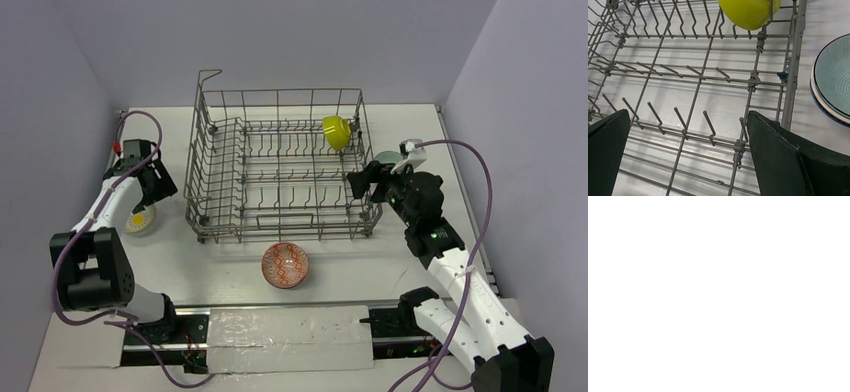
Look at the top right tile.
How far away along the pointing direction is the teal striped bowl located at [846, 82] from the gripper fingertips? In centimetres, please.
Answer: about 10.0 centimetres
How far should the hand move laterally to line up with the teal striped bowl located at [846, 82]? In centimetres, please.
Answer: right 19.1 centimetres
